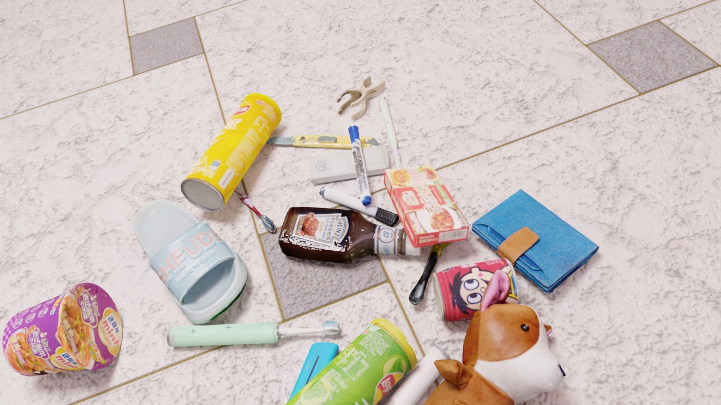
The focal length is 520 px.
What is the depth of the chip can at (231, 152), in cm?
81.5
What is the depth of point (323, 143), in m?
0.85
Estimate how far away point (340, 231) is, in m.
0.69
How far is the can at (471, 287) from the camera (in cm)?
63.0
